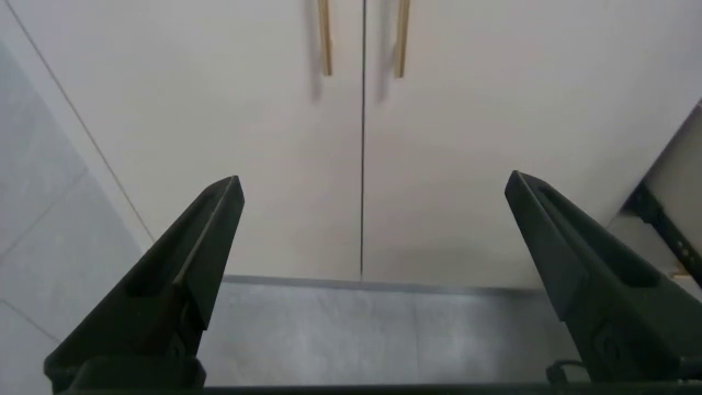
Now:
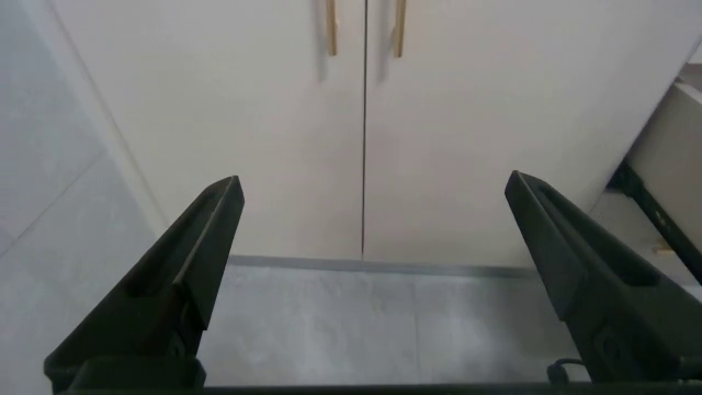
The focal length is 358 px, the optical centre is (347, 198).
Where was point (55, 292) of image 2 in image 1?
[28, 328]
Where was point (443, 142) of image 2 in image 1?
[448, 163]
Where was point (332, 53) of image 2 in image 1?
[327, 71]
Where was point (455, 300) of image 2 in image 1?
[458, 320]
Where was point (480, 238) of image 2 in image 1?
[486, 260]
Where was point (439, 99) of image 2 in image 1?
[444, 119]
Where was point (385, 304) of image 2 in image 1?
[385, 324]
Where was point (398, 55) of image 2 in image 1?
[400, 73]
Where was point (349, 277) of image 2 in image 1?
[347, 294]
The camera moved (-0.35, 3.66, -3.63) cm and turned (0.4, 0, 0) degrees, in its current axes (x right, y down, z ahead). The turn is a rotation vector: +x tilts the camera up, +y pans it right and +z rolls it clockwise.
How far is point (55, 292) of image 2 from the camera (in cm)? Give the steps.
In image 1: (28, 328)
Lens distortion: small
With the camera's turn undone = (28, 328) rotated by (-0.4, 0, 0) degrees = (27, 331)
Shift in y = 331 - 292 = 39 px
Pixels from centre = 331 - 198 = 133 px
Depth = (focal length * move down - pixels from centre * move ahead) / shift = (358 * 3.66 - 133 * (-3.63)) / 39 = (1310.28 - (-482.79)) / 39 = 1793.07 / 39 = 46.0 cm
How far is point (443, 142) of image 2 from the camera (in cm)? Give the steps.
In image 1: (448, 163)
Lens distortion: small
With the camera's turn undone = (448, 163) rotated by (-0.4, 0, 0) degrees = (448, 166)
Shift in y = 166 - 142 = 24 px
Pixels from centre = 166 - 198 = -32 px
Depth = (focal length * move down - pixels from centre * move ahead) / shift = (358 * 3.66 - (-32) * (-3.63)) / 24 = (1310.28 - 116.16) / 24 = 1194.12 / 24 = 49.8 cm
